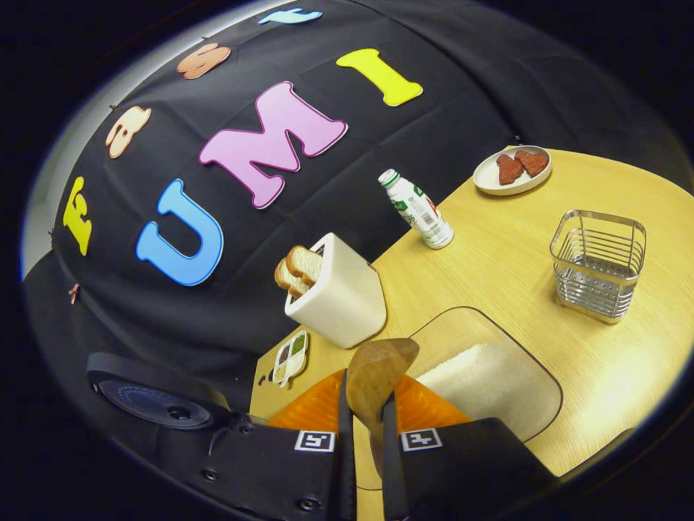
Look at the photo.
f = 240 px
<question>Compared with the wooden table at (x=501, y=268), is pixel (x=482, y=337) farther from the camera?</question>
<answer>No.</answer>
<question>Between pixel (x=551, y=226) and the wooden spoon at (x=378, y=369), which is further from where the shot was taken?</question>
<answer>pixel (x=551, y=226)</answer>
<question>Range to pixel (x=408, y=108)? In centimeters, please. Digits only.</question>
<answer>55.9</answer>
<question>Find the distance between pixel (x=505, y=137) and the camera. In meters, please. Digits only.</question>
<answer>0.612</answer>
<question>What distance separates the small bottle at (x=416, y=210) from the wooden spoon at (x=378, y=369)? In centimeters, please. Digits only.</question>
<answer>36.7</answer>
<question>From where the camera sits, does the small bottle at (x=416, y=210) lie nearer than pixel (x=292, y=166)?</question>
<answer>Yes.</answer>
